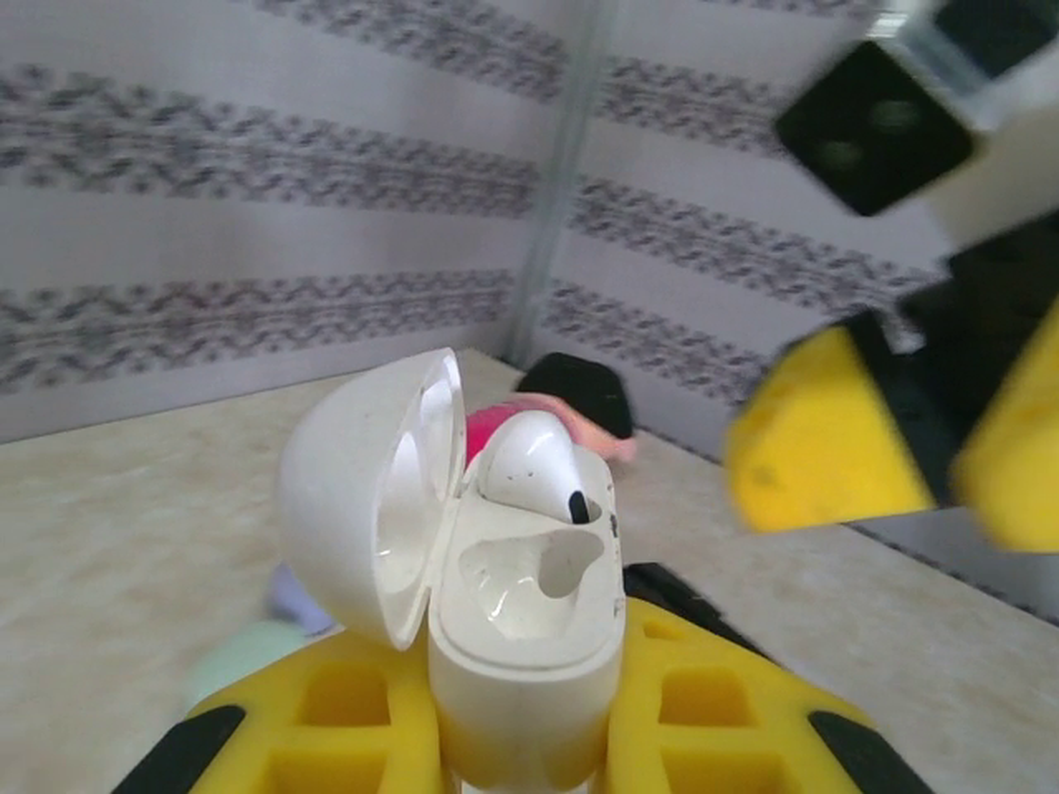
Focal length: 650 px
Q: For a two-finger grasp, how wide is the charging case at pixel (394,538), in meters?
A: I'd estimate 0.044 m.
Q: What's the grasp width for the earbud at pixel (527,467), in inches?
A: Looks like 0.5 in.
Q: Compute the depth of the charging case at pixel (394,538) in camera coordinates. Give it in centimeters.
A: About 6.8 cm.
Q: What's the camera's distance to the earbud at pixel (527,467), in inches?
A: The camera is 3.2 in from the earbud at pixel (527,467).
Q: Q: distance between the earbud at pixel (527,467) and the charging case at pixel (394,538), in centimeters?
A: Looks like 2.0 cm.
